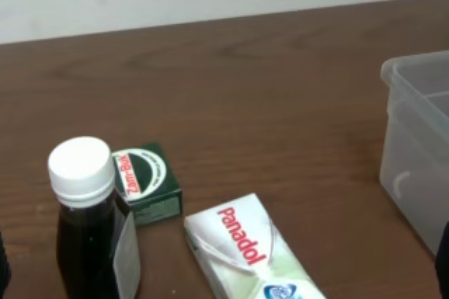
To separate the white cap at x=82, y=163 from the gripper, is it good advice to move the white cap at x=82, y=163 toward the camera image's left?
a: no
b: yes
b: yes
Which edge of the photo, left or right, is the white cap at x=82, y=163 nearer to?
a: right
b: left
b: left
Suppose the image is rotated 180 degrees. Which of the bottle at x=97, y=250 or the white cap at x=82, y=163 would end up nearer the bottom edge?
a: the white cap
b: the bottle
a: the white cap
